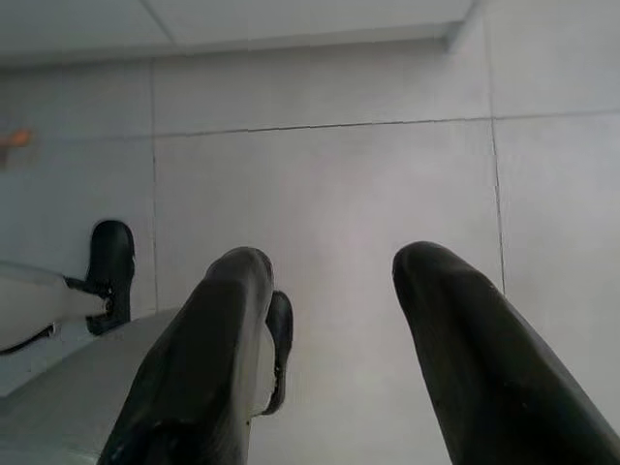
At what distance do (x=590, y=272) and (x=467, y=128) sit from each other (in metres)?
0.302

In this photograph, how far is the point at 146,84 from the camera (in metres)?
0.643

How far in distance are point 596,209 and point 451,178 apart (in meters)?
0.235

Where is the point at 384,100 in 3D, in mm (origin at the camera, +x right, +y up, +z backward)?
(118, 204, -626)

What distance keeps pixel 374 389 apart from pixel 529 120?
19.50 inches

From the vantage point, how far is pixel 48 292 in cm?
46.1

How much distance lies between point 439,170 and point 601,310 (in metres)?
0.340

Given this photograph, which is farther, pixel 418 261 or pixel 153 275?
pixel 153 275

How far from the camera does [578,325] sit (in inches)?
24.47

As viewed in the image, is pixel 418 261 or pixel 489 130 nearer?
pixel 418 261

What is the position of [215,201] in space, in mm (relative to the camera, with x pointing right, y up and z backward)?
(-154, 42, -636)

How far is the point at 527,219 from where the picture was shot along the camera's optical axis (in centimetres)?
62.4

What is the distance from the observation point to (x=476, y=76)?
0.625 meters

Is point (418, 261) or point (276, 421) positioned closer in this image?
point (418, 261)

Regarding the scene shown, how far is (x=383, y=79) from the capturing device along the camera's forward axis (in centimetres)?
62.7

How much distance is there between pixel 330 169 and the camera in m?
0.627

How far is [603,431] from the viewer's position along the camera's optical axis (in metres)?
0.054

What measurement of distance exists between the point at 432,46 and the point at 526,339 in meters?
0.663

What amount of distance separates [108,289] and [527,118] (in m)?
0.720

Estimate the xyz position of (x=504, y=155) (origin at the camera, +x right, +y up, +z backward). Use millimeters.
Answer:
(309, 116, -625)

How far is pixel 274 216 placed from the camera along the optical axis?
631mm
